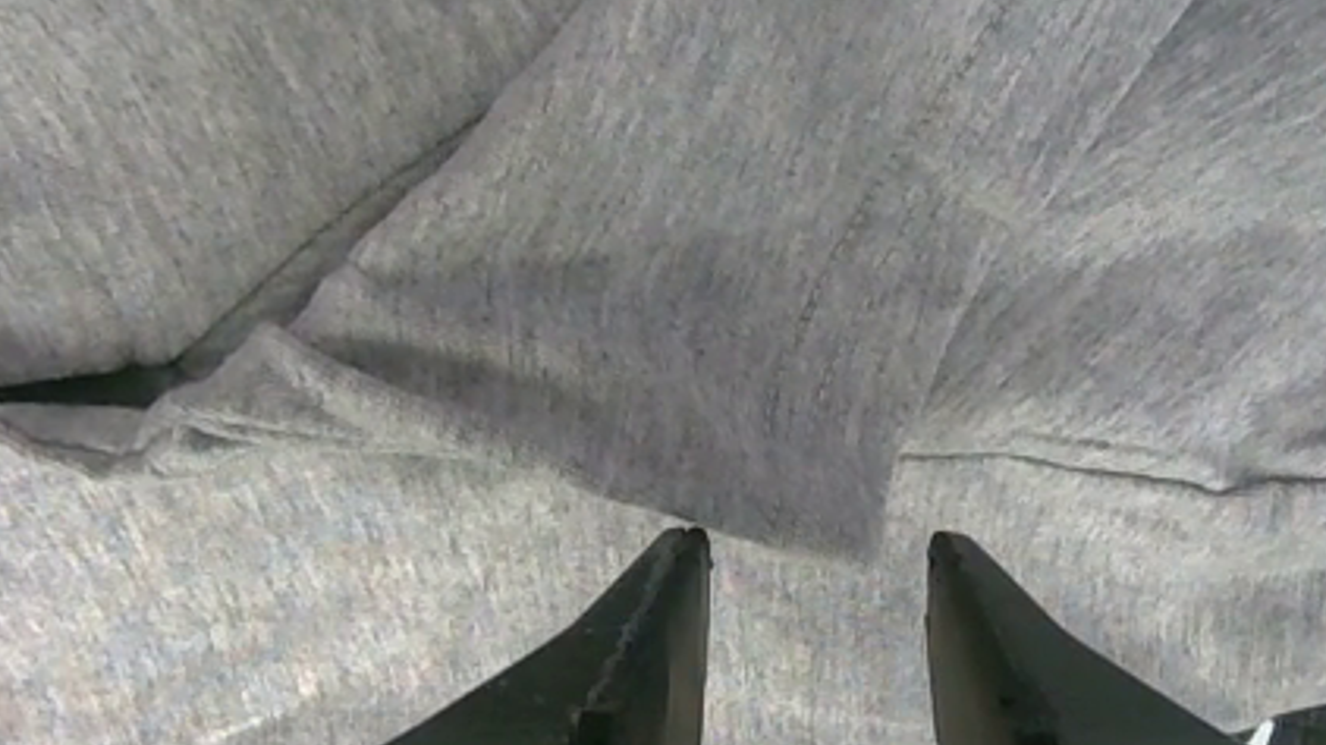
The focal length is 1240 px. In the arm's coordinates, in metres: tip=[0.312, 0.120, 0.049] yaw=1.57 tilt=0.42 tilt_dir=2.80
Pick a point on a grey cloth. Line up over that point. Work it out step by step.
Grey cloth: pixel (1076, 152)
Where the gripper would land: (795, 498)
Error right in the image ≈ 0.040 m
Error up in the image ≈ 0.040 m
Image right, in the arm's axes = (cos(yaw), sin(yaw)) = (cos(1.57), sin(1.57)) = (0.001, 1.000)
Image up, in the arm's axes = (-sin(yaw), cos(yaw)) = (-1.000, 0.001)
Move = error right × image right + error up × image up = 0.040 × (0.001, 1.000) + 0.040 × (-1.000, 0.001) = (-0.040, 0.040) m
Target = tip + move = (0.312, 0.120) + (-0.040, 0.040) = (0.272, 0.160) m
Distance to move = √((-0.040)² + 0.040²) = 0.057 m
Lined up before moving (within 0.02 m)? 0.057 ≥ 0.02, so no
